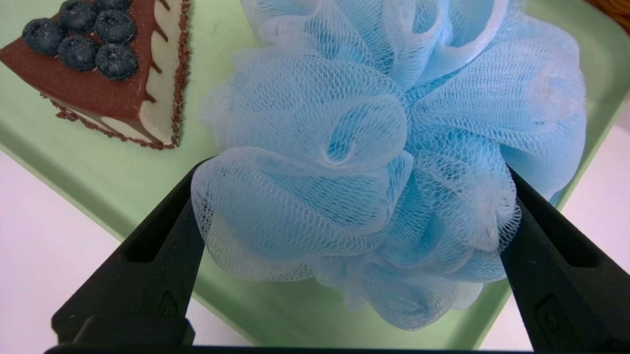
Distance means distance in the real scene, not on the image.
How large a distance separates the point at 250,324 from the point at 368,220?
123 millimetres

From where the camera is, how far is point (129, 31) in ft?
0.452

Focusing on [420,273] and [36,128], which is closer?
[420,273]

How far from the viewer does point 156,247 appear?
3.18 inches

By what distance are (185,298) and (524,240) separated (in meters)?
0.089

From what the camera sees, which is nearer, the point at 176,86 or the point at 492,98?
the point at 492,98

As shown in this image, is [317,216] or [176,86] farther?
[176,86]

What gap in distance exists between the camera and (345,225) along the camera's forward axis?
0.078 meters

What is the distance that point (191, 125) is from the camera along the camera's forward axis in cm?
18.2

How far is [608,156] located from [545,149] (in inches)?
6.29

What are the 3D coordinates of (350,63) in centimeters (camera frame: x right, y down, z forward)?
(0.8, -2.9, 8.0)

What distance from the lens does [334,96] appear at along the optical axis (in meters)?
0.079

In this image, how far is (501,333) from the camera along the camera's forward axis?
175 mm

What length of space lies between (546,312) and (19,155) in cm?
24.1

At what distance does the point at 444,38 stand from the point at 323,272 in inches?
2.87

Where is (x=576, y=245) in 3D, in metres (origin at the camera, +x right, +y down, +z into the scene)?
(0.062, 0.016, 0.076)

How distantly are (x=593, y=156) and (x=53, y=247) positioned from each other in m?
0.316

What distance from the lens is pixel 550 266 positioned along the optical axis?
0.234 feet

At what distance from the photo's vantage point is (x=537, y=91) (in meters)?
0.080

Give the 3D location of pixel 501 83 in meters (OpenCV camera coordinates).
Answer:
(0.047, -0.024, 0.081)

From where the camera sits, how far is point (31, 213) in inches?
6.84
